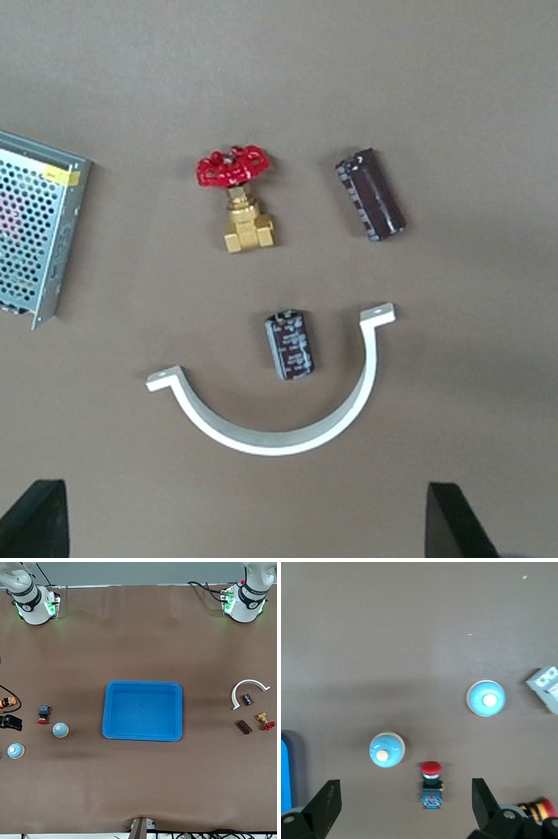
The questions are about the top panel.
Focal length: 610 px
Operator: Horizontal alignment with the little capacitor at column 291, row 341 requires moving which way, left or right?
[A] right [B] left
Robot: [A]
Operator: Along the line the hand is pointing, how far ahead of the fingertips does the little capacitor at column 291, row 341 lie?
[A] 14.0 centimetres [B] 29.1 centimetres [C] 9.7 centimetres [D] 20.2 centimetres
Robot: [B]
